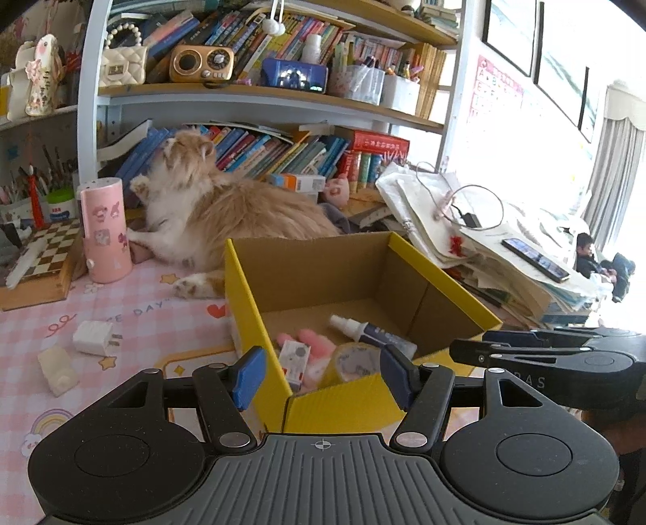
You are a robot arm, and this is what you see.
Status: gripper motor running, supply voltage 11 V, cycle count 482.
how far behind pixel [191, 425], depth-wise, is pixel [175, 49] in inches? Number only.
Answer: 6.7
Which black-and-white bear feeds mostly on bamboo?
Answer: The giant panda
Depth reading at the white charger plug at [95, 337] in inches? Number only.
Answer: 11.0
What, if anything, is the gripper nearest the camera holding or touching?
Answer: Its open fingers are by the near side of the open box, but the photo doesn't make clear whether they're touching it.
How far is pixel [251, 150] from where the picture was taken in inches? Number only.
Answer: 26.1
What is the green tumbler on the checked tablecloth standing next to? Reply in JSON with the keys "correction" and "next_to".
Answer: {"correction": "The tumbler is pink, not green.", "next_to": "a checkered game board"}
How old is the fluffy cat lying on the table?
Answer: The photo can't tell us the cat's age.
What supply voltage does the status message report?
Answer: The reported supply voltage is 11 V.
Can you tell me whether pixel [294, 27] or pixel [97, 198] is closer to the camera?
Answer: pixel [97, 198]
